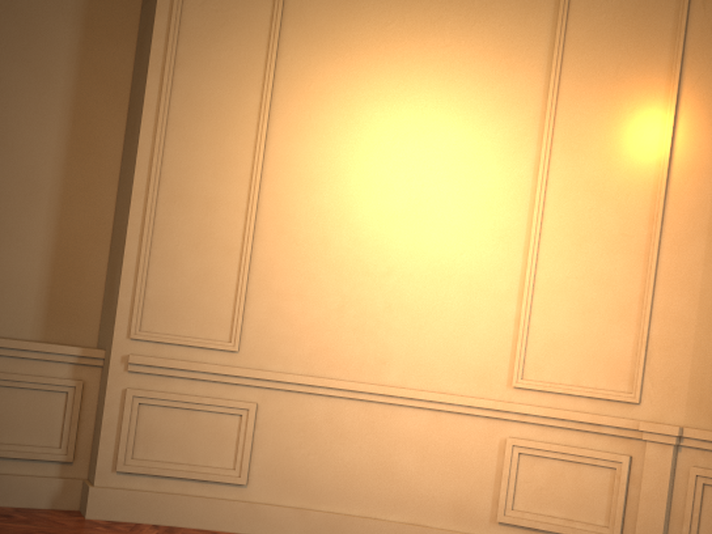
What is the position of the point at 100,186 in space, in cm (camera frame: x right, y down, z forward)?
(-144, -45, 687)

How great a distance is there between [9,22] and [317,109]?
175 cm

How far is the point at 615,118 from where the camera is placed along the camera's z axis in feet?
19.4

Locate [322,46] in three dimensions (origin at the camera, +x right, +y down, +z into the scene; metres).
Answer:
(-0.17, -1.19, 6.49)

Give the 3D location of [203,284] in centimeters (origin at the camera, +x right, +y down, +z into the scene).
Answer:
(-81, 10, 641)

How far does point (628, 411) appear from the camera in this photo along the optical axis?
5.64 metres

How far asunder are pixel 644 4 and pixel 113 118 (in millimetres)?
3051

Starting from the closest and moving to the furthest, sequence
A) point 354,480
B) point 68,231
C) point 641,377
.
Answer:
1. point 641,377
2. point 354,480
3. point 68,231

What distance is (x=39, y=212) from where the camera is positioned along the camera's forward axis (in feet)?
22.2

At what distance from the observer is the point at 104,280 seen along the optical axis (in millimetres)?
6865

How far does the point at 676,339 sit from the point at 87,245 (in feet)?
11.0

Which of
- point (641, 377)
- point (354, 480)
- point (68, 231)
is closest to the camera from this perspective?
point (641, 377)

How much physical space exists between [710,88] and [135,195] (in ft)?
9.98

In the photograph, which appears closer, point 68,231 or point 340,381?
point 340,381

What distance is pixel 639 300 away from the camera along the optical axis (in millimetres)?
5692

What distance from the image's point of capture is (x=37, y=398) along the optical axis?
6.46m

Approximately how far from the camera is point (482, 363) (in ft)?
20.0

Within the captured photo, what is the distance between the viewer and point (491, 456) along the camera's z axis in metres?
6.01

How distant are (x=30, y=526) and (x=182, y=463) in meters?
0.85

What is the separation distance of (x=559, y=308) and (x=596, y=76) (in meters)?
1.22

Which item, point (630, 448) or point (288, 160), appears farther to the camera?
point (288, 160)

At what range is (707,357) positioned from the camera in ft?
17.7

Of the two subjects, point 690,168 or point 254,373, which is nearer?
point 690,168
